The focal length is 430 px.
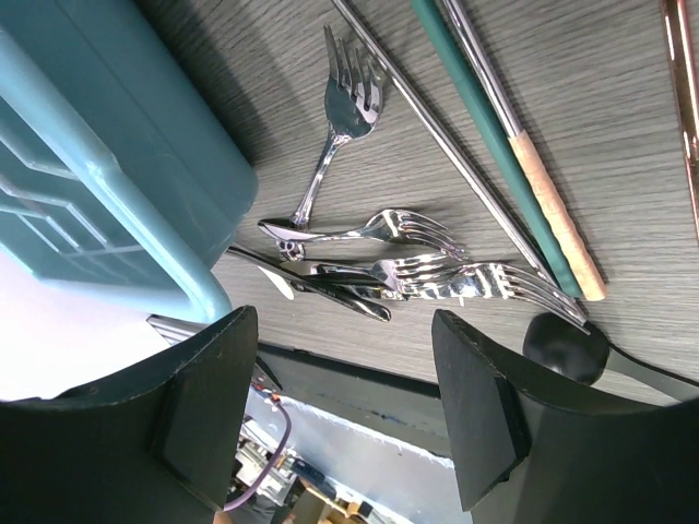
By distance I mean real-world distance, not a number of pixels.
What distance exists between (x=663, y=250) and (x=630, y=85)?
0.063m

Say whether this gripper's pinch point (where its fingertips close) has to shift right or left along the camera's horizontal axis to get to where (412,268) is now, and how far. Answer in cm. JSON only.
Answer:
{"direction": "right", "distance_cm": 3.5}

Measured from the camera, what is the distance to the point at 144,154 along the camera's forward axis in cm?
17.5

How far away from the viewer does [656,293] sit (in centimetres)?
16.5

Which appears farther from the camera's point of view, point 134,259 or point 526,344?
point 134,259

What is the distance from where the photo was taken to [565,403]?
0.065m

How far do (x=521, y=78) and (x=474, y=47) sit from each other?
1.8 cm

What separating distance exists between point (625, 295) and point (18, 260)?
0.635m

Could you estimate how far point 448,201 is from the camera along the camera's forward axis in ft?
0.634

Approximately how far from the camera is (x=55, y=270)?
0.539 metres

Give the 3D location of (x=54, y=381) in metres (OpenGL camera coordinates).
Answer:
(-0.523, -0.211, -0.744)

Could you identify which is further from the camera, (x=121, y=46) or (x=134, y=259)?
(x=134, y=259)

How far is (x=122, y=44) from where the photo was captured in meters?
0.183

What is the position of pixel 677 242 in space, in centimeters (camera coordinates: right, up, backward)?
(11.4, 0.6, -14.7)

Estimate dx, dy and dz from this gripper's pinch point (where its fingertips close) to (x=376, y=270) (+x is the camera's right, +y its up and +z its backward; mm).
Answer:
(17, 13, -95)

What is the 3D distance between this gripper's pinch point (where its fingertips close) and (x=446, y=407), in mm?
46

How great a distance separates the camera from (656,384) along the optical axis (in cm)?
19.6

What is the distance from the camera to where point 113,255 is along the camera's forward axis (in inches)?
15.23

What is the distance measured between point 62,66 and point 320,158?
109mm

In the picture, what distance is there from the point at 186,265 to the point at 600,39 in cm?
16.1

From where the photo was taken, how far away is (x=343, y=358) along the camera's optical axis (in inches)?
15.72

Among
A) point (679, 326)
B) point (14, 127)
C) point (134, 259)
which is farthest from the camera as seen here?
point (134, 259)

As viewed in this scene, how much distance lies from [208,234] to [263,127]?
0.071 metres

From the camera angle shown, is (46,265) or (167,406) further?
(46,265)

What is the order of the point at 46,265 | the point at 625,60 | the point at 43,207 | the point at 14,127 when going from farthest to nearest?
the point at 46,265, the point at 43,207, the point at 14,127, the point at 625,60

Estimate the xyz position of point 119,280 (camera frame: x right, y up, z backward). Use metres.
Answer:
(-0.175, -0.014, -0.321)

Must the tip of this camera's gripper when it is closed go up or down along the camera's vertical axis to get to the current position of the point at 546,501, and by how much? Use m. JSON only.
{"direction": "down", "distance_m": 0.020}
